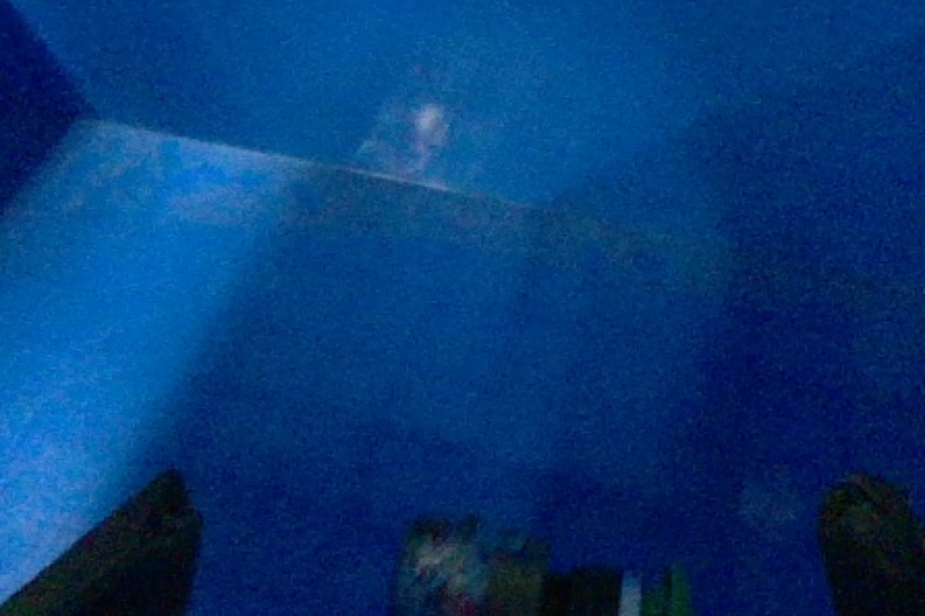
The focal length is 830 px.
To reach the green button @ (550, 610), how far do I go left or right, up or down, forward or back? 2.3 centimetres right, 12.0 centimetres down, 8.3 centimetres forward
